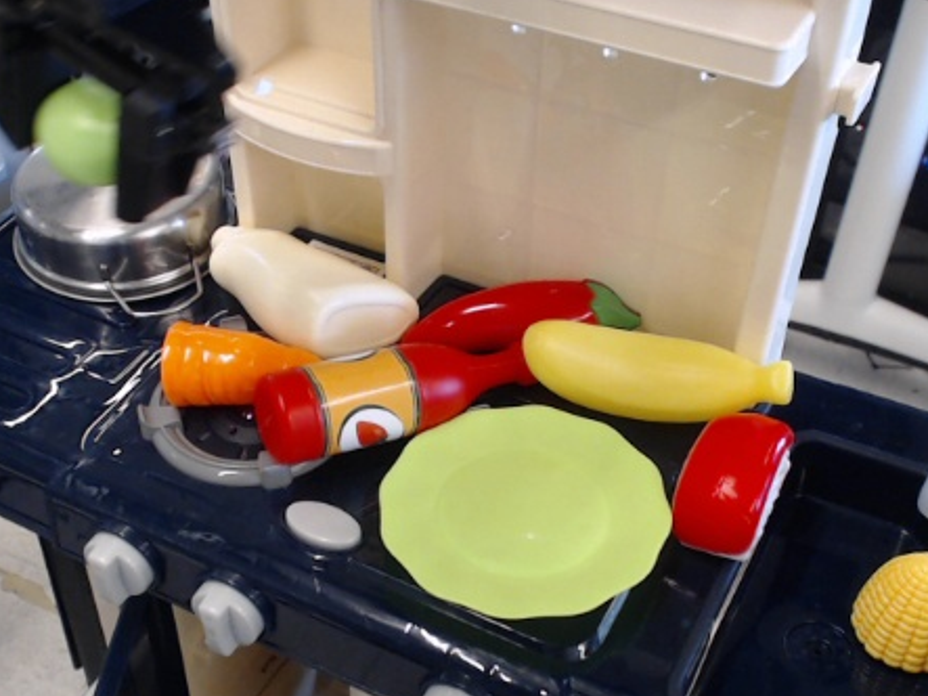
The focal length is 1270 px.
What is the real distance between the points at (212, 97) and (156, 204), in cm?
5.6
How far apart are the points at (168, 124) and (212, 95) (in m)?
0.017
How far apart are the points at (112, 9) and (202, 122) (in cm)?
3.8
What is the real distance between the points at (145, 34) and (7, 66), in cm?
5.6
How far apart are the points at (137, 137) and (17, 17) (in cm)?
5.3
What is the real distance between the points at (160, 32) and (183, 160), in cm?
5.1
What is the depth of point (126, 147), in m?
0.378
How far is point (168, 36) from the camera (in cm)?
36.1
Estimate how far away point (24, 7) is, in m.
0.382
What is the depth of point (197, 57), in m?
0.358
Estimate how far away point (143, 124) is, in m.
0.368
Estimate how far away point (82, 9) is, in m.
0.357
